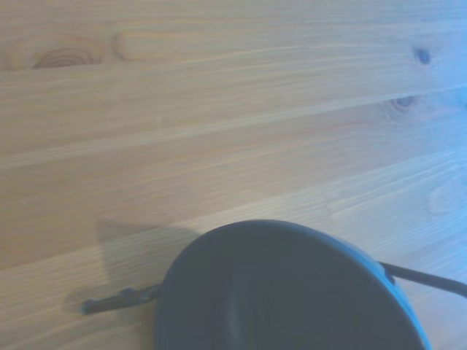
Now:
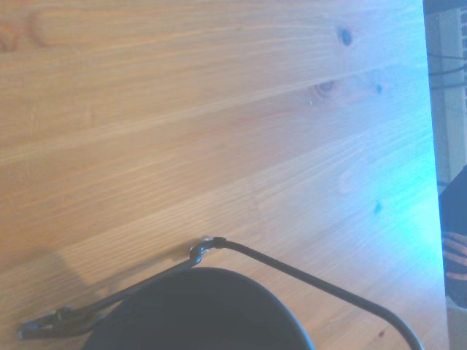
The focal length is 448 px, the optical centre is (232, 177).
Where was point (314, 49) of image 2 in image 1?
[387, 65]
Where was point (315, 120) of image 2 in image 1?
[393, 135]
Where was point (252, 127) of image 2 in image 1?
[320, 138]
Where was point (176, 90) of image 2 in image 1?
[240, 100]
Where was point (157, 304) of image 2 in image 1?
[211, 282]
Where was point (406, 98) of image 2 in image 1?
out of view
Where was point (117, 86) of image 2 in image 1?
[186, 94]
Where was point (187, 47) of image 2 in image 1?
[251, 62]
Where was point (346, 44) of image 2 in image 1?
[424, 62]
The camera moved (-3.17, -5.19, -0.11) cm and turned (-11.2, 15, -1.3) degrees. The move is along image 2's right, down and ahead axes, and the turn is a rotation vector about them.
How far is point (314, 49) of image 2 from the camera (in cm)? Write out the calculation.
Match in image 1: (387, 65)
Lens distortion: small
Without the rotation = (387, 65) rotated by (11.2, -15, 1.3) degrees = (273, -23)
Disparity in y = -23 - 49 = -72 px
Pixels from centre = -23 - 177 = -200 px
Depth = (focal length × move down - pixels from centre × move ahead) / disparity = (448 × (-5.19) - (-200) × (-0.11)) / (-72) = (-2325.12 - 22) / (-72) = -2347.12 / (-72) = 32.6 cm
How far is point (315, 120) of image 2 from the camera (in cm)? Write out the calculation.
Match in image 1: (393, 135)
Lens distortion: small
Without the rotation = (393, 135) rotated by (11.2, -15, 1.3) degrees = (274, 51)
Disparity in y = 51 - 120 = -69 px
Pixels from centre = 51 - 177 = -126 px
Depth = (focal length × move down - pixels from centre × move ahead) / disparity = (448 × (-5.19) - (-126) × (-0.11)) / (-69) = (-2325.12 - 13.86) / (-69) = -2338.98 / (-69) = 33.9 cm
